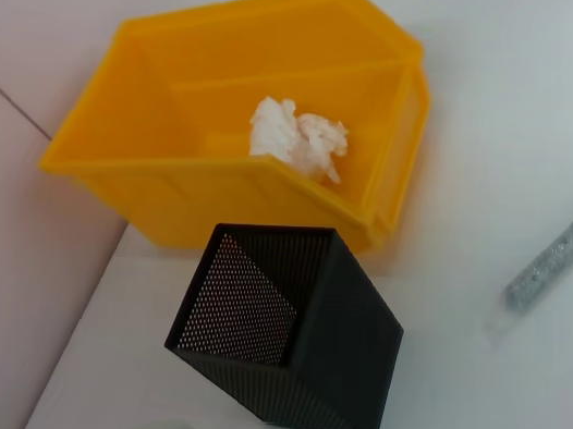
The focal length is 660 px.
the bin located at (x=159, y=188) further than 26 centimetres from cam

yep

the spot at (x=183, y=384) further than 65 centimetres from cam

nope

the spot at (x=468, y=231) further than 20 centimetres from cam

yep

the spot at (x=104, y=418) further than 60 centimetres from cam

nope

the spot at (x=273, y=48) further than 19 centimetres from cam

yep

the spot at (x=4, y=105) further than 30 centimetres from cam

yep

